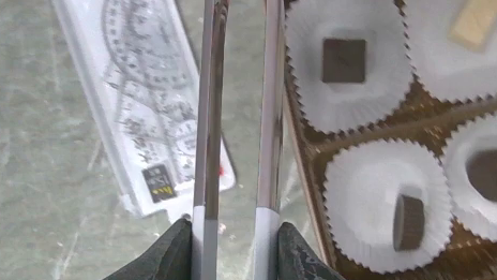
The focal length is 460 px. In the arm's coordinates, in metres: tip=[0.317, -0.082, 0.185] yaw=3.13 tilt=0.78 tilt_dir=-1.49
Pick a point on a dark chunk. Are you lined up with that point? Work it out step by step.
Dark chunk: at (342, 50)
Spot straight below the gripper: (271, 173)
Offset right in the picture ~ 0.044 m
Offset up in the picture ~ 0.079 m
Picture right, in the arm's axes = (cos(yaw), sin(yaw)) = (cos(3.13), sin(3.13)) = (-1.000, 0.012)
Picture up, in the arm's axes = (-sin(yaw), cos(yaw)) = (-0.012, -1.000)
Move = offset right * picture right + offset up * picture up = 0.044 * (-1.000, 0.012) + 0.079 * (-0.012, -1.000) = (-0.045, -0.078) m
Goal = tip + move = (0.317, -0.082) + (-0.045, -0.078) = (0.272, -0.160) m
Distance to move = sqrt((-0.045)**2 + (-0.078)**2) = 0.090 m
Lined up (within 0.02 m)? 0.090 >= 0.02, so no
